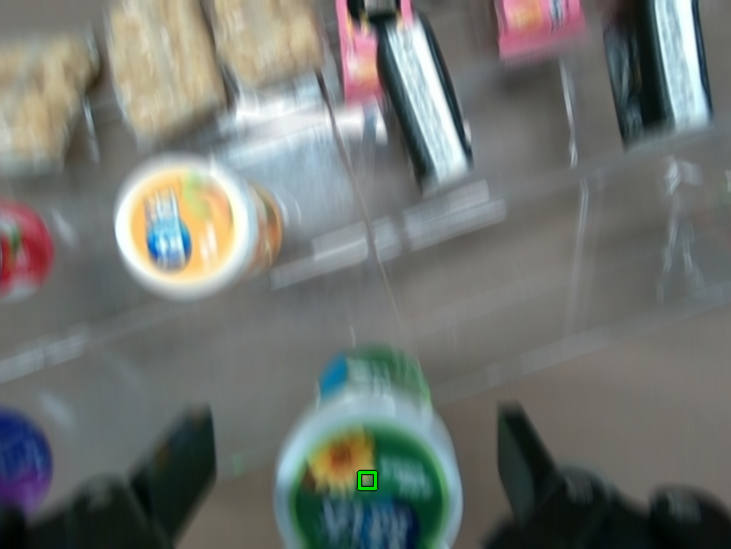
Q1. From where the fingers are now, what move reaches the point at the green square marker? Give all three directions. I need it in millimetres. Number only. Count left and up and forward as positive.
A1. -3, -10, -20

